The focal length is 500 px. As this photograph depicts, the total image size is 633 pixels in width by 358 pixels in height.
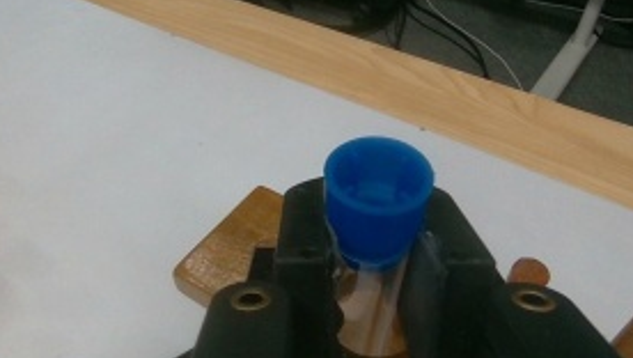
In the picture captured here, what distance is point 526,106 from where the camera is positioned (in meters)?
0.33

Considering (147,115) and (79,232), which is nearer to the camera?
(79,232)

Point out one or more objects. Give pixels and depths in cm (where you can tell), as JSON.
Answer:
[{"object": "wooden rack", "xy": [223, 251], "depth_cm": 12.2}, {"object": "blue-capped tube", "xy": [379, 196]}]

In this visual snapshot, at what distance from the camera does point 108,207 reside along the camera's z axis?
0.25 metres

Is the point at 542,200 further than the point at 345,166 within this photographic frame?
Yes

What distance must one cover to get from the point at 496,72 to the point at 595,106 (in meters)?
0.28

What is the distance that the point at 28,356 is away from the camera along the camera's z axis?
0.631ft

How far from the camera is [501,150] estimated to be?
11.96 inches

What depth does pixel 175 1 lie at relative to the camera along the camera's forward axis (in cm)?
44.9

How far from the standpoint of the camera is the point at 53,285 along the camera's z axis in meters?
0.22

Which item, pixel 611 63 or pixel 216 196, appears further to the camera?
pixel 611 63

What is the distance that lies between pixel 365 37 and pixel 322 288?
1595mm

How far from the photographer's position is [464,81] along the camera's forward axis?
1.163 ft

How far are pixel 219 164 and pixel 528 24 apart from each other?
5.366 feet

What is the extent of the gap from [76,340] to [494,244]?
0.18 m

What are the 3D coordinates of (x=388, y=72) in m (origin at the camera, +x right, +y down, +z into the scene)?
(0.052, -0.077, 0.365)

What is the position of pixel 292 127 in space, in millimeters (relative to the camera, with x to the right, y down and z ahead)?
(-14, -30, 290)

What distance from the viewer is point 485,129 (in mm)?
318
